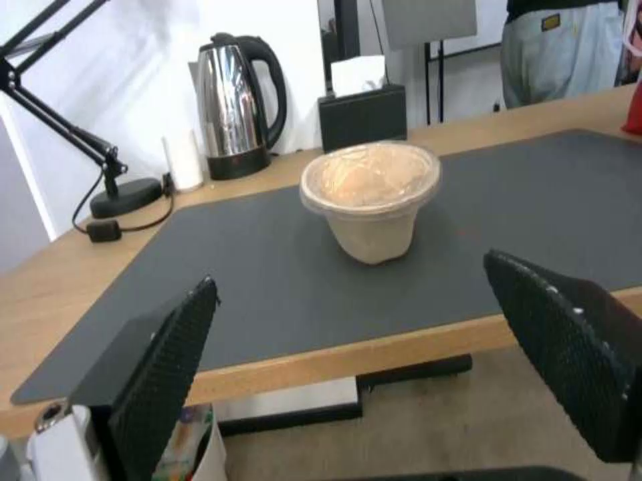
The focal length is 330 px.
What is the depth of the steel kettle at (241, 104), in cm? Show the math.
Real span ~ 19.5 cm
Opposite edges: (199, 109), (286, 99)
Span in pixels = sqrt((286 - 199)**2 + (109 - 99)**2) = 88 px
Depth = focal length * real span / span in pixels = 330 * 19.5 / 88 = 73.1 cm
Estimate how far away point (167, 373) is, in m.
0.088
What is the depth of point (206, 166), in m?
0.828
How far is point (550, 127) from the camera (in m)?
0.637
